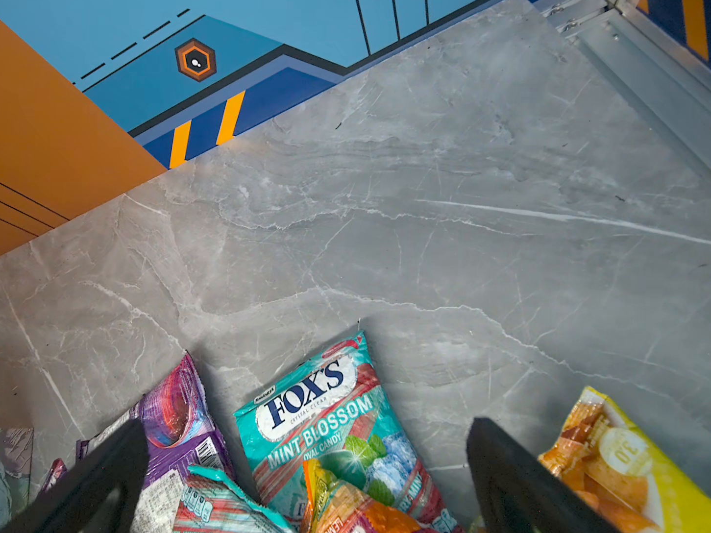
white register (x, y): No white register visible
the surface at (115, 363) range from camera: 360 mm
